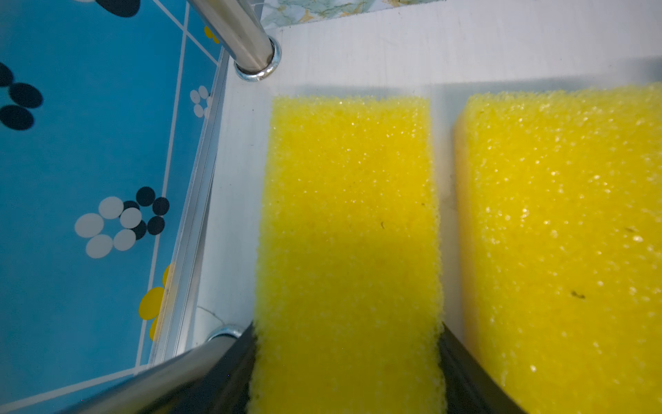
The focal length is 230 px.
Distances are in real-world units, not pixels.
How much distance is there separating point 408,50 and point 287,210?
10.6cm

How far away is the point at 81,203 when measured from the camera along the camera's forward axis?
17.6 cm

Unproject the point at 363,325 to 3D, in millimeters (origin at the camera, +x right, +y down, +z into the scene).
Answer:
(6, 43, 80)

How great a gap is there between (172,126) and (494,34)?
28.7 centimetres

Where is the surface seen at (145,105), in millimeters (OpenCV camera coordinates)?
(-188, -75, 217)

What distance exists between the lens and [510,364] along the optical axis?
0.073 m

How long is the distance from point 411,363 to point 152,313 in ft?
0.891

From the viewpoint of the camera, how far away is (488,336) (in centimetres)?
7.6

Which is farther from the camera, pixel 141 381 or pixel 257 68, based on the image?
pixel 257 68

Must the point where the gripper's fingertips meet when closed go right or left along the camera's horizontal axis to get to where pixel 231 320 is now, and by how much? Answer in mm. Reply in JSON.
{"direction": "left", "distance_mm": 55}

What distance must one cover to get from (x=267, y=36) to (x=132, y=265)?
0.223m

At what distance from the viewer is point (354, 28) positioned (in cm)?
13.9

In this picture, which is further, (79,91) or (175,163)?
(175,163)

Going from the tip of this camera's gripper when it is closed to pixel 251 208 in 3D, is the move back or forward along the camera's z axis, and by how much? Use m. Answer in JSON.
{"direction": "forward", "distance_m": 0.031}

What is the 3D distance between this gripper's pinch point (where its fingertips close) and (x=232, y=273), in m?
0.063

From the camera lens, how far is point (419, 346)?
0.253ft

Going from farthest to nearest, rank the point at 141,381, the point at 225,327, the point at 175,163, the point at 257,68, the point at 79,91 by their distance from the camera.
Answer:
the point at 175,163
the point at 79,91
the point at 257,68
the point at 225,327
the point at 141,381

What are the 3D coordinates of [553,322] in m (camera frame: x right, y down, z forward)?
(0.065, 0.039, 0.073)

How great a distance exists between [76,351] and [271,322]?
21.4 cm

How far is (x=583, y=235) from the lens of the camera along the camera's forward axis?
0.077m

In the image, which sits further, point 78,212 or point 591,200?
point 78,212

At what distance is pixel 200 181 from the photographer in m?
0.265

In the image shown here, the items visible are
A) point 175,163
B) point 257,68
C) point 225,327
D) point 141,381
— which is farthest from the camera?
point 175,163

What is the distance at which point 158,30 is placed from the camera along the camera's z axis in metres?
0.224

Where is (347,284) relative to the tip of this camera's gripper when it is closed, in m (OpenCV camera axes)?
(0.002, -0.020, -0.011)

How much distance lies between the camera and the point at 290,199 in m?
0.092

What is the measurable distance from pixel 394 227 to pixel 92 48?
0.259 m
